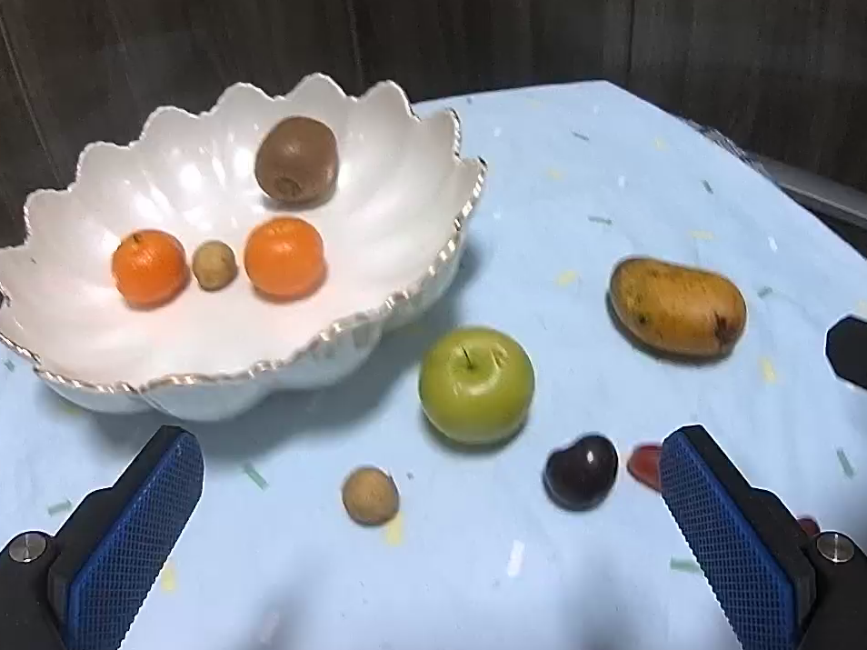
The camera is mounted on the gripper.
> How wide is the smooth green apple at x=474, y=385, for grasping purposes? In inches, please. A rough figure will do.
Around 2 in across.
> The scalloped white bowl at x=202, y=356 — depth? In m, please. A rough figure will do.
The camera is 0.27 m from the scalloped white bowl at x=202, y=356.
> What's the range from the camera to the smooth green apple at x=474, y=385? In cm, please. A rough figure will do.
21 cm from the camera.
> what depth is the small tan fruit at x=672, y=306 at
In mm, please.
That's 243 mm.
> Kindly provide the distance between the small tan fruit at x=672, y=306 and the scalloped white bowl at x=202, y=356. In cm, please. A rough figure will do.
Roughly 23 cm.
